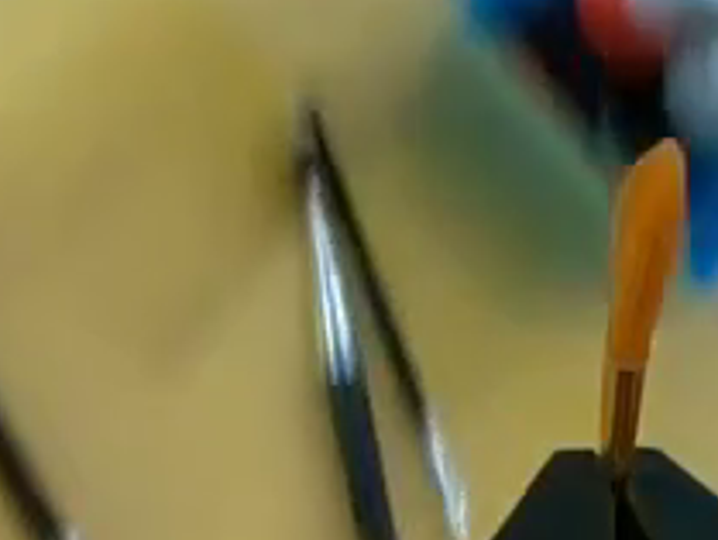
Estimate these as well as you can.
Estimate how far from the lens the surface at column 575, row 417 is. Answer in inches.
13.9 in
For this image, determine the depth of the surface at column 640, row 128. Answer in inches.
13.0 in
Under 6 in from the camera, the surface at column 290, row 393? (yes/no)
no
how far away is the surface at column 568, row 252 from the surface at column 290, row 393
Answer in inches.
3.6 in
Estimate the camera's range to the surface at column 231, row 355. Answer in inches.
12.0 in
